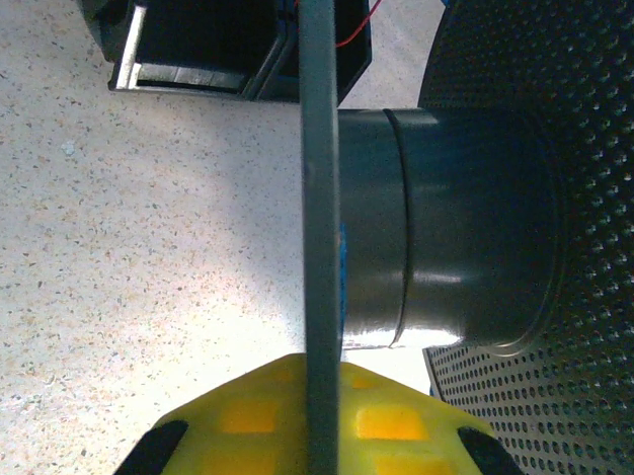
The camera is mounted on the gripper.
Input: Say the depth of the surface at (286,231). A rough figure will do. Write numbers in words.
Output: forty-three centimetres
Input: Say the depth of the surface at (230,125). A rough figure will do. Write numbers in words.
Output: thirty-seven centimetres
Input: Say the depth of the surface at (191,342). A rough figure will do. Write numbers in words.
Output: thirty-five centimetres
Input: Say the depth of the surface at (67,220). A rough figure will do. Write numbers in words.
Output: twenty-seven centimetres
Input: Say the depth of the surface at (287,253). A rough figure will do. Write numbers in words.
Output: forty-four centimetres
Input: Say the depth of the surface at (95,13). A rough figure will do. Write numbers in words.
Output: twenty-six centimetres
